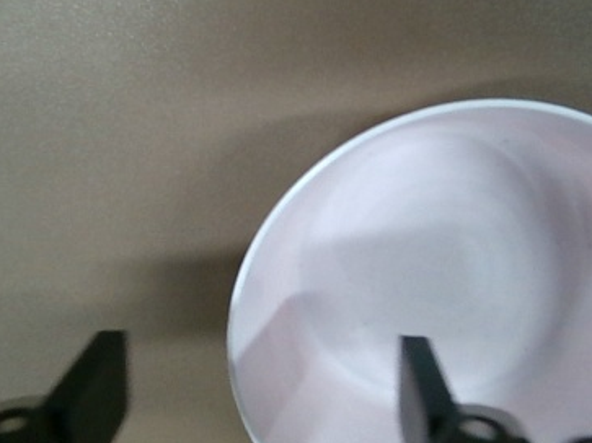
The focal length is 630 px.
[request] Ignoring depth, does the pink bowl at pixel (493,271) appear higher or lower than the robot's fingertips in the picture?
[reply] Higher
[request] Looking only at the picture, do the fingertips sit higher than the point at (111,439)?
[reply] Yes
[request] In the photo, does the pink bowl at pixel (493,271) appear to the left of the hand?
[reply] No
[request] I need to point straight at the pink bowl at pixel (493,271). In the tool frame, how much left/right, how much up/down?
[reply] Right 67 mm, then up 23 mm
